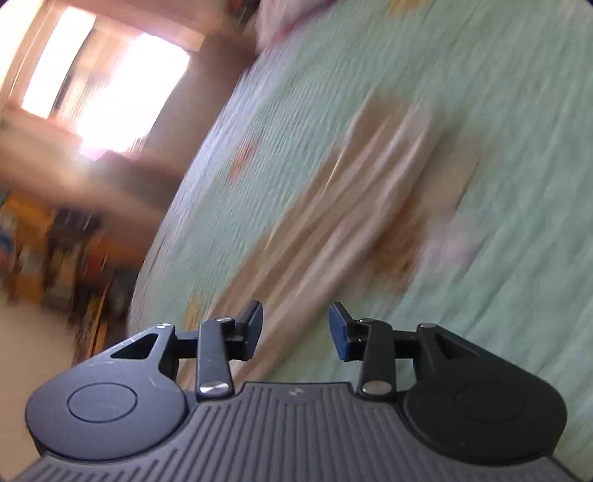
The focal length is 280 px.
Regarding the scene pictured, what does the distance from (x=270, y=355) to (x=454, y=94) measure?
0.257 meters

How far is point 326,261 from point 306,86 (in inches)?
13.45

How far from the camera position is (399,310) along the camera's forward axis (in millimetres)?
146

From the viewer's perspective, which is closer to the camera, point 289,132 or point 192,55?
point 289,132

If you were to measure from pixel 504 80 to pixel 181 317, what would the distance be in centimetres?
54.8

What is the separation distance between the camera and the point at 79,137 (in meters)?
1.643

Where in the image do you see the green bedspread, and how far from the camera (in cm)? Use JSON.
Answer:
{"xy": [519, 148], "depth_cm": 11.2}

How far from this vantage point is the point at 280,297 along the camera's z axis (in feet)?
0.787

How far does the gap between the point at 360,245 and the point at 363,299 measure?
4.0 cm

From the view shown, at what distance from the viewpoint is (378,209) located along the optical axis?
19.0 centimetres

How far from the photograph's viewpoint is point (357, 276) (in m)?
0.182

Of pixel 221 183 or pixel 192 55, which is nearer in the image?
pixel 221 183

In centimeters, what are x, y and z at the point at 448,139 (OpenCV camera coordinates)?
(10.2, -7.0, 15.8)

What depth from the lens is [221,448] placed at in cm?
3.9

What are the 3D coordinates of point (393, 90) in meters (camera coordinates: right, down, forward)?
(0.091, -0.145, 0.224)

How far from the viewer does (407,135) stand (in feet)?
0.624

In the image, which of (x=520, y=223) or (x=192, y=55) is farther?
(x=192, y=55)

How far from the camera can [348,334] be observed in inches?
3.65
